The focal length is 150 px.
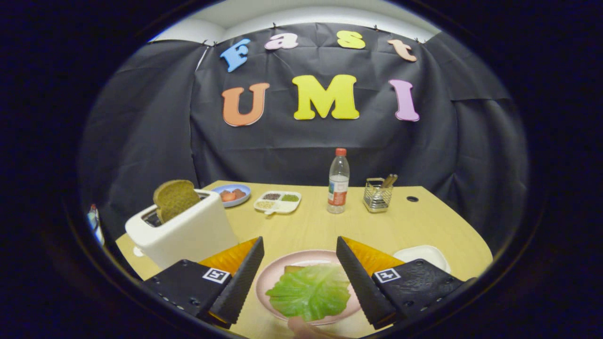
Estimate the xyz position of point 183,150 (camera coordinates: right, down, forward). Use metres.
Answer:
(-0.788, -0.157, 0.722)

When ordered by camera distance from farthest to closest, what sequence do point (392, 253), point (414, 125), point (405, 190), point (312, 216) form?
point (414, 125), point (405, 190), point (312, 216), point (392, 253)

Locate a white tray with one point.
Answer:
(422, 254)

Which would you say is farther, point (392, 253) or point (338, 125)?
point (338, 125)

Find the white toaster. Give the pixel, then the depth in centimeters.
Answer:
(184, 230), 15.6 centimeters

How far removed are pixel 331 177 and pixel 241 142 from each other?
61.9cm

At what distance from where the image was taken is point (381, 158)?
2.551 ft

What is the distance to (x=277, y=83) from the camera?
72.9 centimetres

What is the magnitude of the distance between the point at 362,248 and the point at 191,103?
3.899 feet

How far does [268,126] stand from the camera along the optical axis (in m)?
0.80

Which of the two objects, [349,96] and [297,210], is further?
[349,96]

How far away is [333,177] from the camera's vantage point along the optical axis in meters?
0.46

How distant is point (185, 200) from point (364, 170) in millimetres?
818

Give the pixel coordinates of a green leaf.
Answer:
[310,292]

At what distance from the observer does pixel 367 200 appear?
50.4 cm

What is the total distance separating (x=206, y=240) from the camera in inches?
7.80

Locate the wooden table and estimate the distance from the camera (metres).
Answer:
[310, 226], 0.419 metres

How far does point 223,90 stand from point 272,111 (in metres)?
0.43

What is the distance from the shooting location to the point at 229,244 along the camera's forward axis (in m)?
0.26

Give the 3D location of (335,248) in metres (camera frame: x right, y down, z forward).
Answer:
(0.070, 0.209, 0.313)

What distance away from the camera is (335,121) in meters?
0.76

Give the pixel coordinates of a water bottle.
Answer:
(338, 181)

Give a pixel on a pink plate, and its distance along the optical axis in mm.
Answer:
(279, 270), 233 mm
